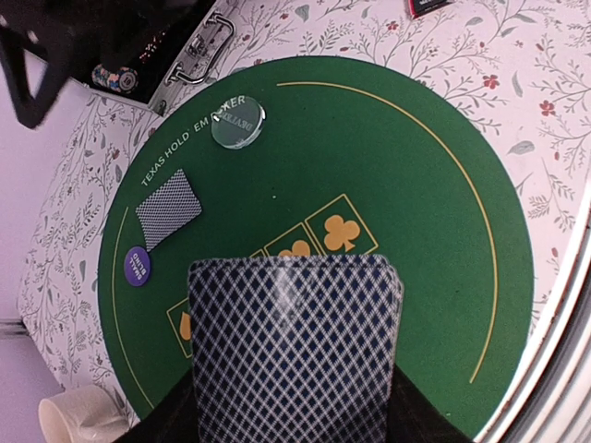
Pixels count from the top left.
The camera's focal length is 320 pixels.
**Question:** In the end effector's frame, what is the left/right and up/down move toward the white mug? Use a full sentence.
**Answer:** Move 253 millimetres left and 243 millimetres down to align with the white mug.

**Question:** At what distance from the camera does the white mug appear? Tell me briefly.
**Answer:** It's 269 millimetres away.

